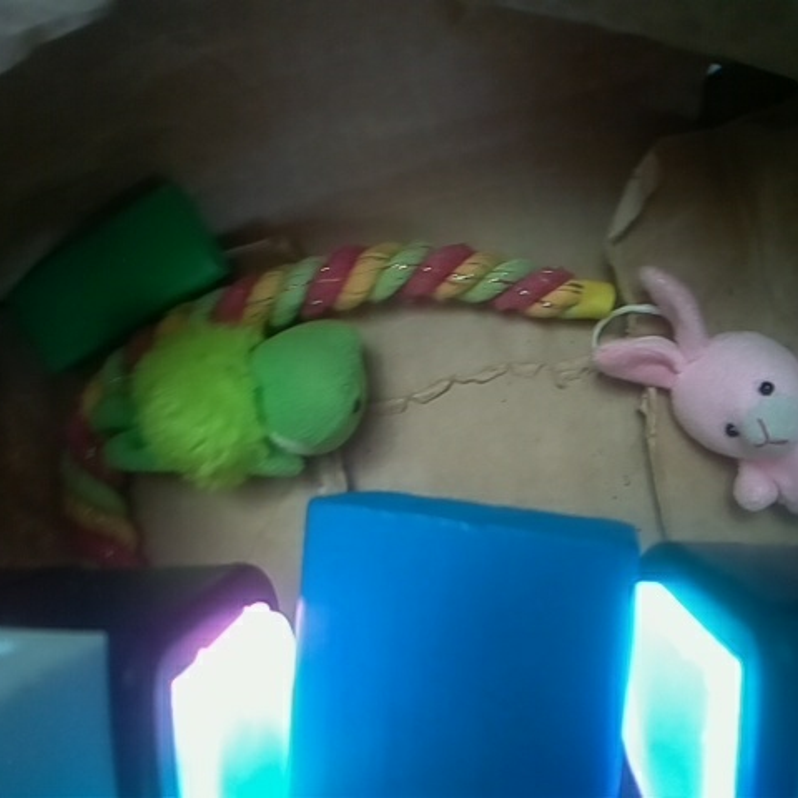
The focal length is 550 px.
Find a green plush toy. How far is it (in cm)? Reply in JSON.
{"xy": [225, 406], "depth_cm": 13.9}
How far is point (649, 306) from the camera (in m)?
0.171
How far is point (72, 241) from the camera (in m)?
0.158
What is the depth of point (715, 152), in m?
0.178
